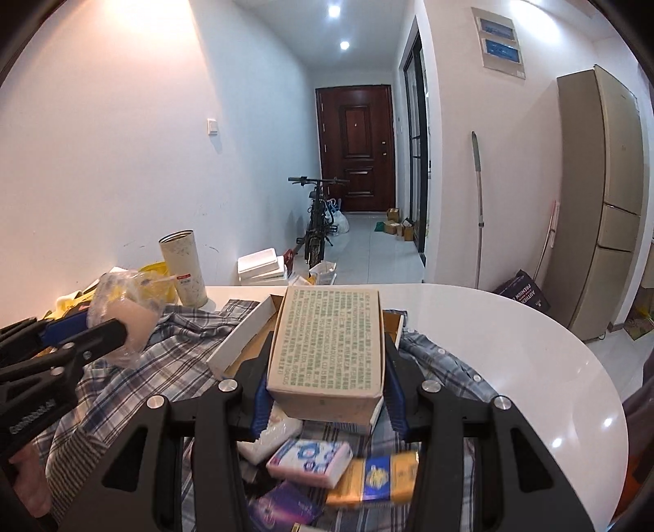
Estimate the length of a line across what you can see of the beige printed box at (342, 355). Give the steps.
Actual size ≈ 4.1 cm
Opposite edges: (274, 342), (384, 363)
Apparent size = sqrt((384 - 274)^2 + (363 - 342)^2) = 112 px
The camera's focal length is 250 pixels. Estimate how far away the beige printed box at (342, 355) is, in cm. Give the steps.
Distance from the camera = focal length * actual size / apparent size = 250 * 4.1 / 112 = 9.2 cm
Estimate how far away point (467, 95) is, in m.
0.995
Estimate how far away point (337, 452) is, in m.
0.189
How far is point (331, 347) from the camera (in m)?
0.087
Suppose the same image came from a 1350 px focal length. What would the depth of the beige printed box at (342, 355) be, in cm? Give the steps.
Distance from the camera = focal length * actual size / apparent size = 1350 * 4.1 / 112 = 49.4 cm
